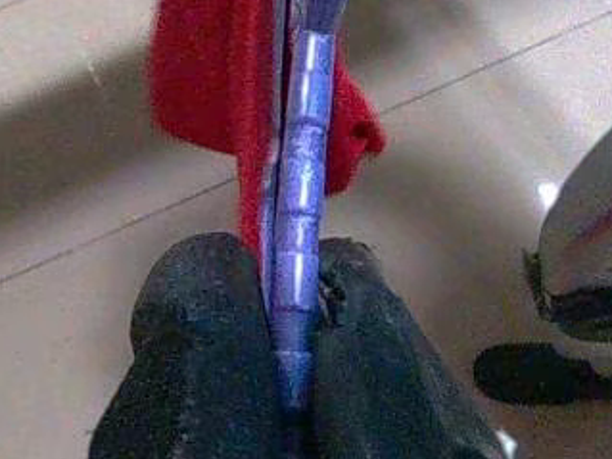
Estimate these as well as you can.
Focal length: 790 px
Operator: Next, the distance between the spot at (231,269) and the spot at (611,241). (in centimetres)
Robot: ~49.6 centimetres
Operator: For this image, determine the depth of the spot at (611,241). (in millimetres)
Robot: ~534 millimetres
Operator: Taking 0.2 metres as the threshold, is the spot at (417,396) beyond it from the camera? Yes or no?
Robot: No
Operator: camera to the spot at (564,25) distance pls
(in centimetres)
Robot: ~112.2 centimetres
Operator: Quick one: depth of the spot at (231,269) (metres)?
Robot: ~0.081 metres
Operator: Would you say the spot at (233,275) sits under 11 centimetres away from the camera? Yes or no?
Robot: Yes
